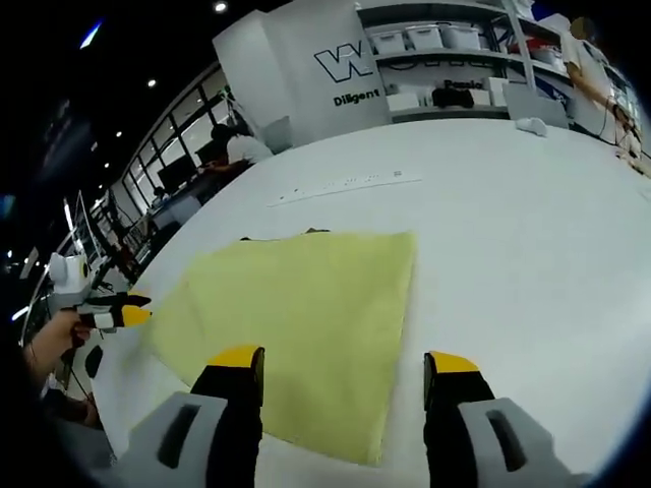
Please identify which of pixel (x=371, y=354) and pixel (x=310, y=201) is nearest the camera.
pixel (x=371, y=354)

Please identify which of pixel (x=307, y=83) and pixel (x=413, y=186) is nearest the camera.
pixel (x=413, y=186)

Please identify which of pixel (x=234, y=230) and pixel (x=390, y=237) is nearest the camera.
pixel (x=390, y=237)

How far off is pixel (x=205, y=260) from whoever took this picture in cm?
31.4

